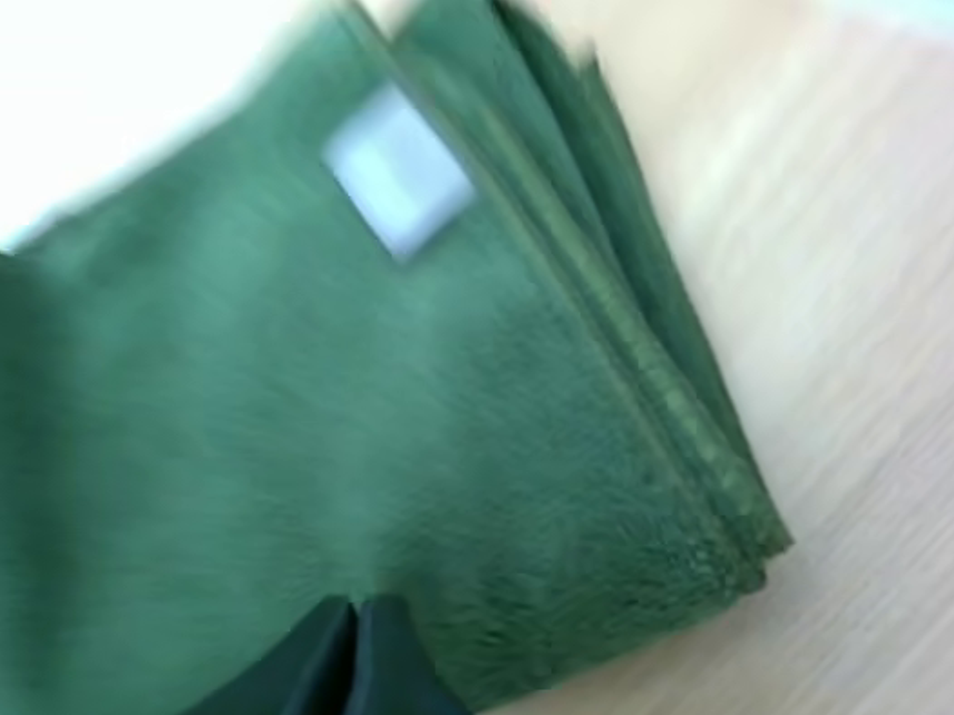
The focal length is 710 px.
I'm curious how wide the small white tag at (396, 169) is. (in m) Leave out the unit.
0.025
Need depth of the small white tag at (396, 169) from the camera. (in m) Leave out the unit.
0.162
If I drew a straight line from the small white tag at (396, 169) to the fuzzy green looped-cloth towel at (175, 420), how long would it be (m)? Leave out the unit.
0.082
